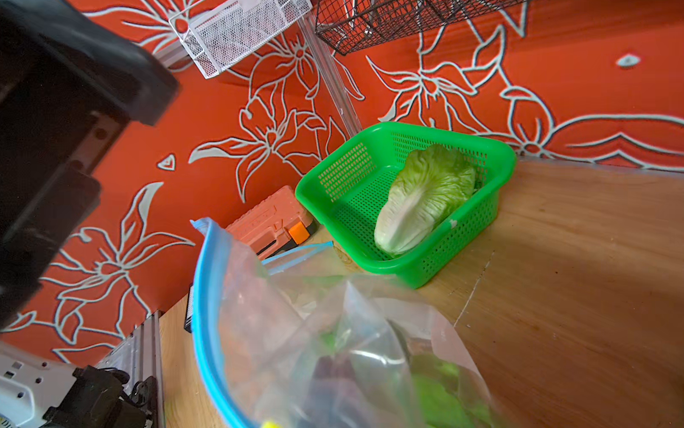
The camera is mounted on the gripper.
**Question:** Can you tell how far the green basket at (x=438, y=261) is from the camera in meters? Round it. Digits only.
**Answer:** 0.41

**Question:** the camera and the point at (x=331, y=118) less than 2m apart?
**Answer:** Yes.

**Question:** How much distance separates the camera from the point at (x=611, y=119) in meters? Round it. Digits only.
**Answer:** 0.41

